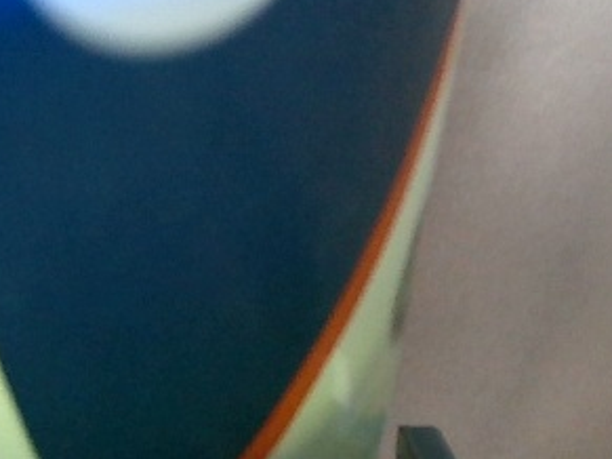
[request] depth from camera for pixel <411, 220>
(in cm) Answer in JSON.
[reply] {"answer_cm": 9.9}
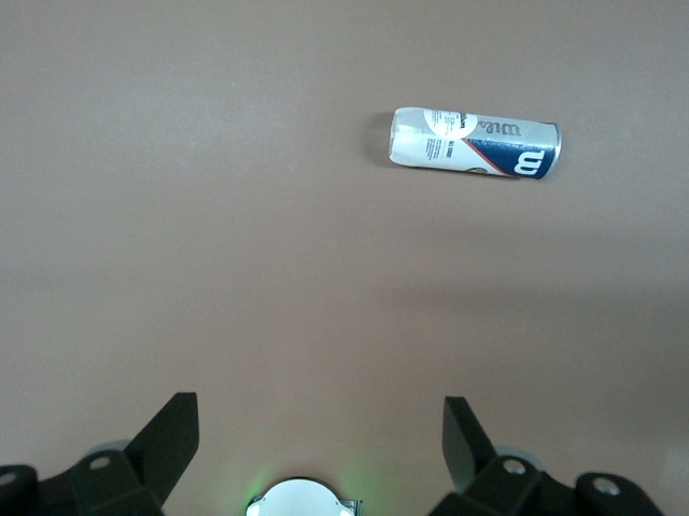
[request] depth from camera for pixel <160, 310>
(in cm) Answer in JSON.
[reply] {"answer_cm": 65.6}
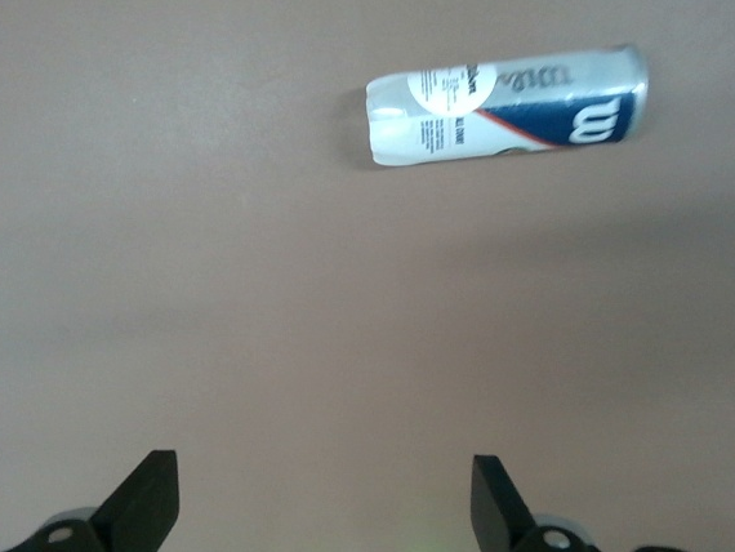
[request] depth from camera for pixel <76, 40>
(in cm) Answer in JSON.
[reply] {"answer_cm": 46.7}
